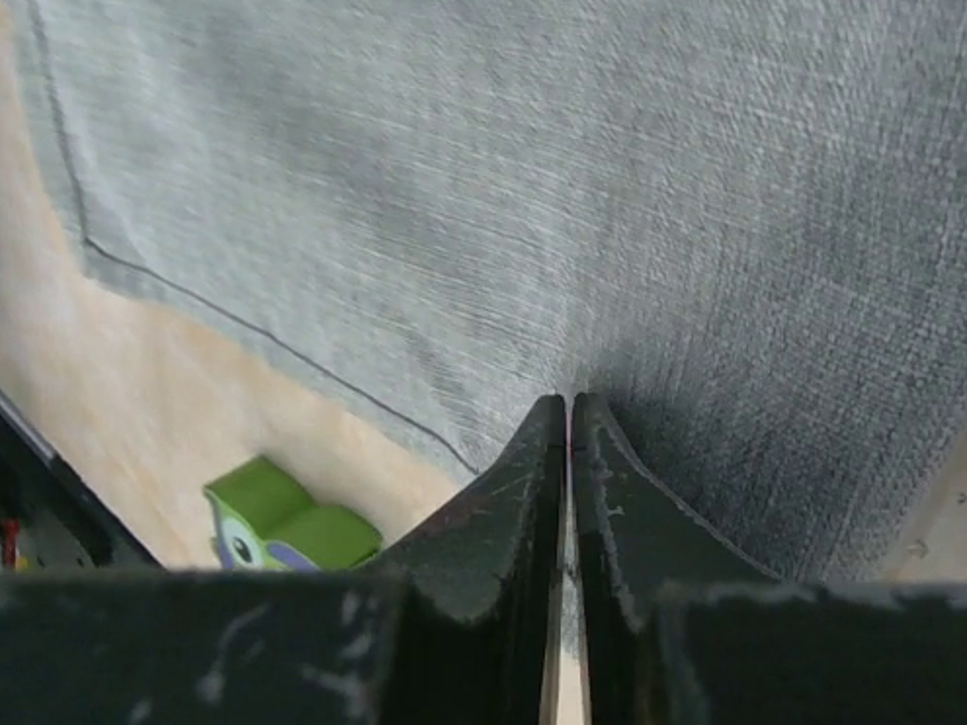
how far from the cloth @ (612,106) are the gripper tips right now
(A) 0.08 m
(B) 0.05 m
(C) 0.02 m
(D) 0.04 m
Answer: (B)
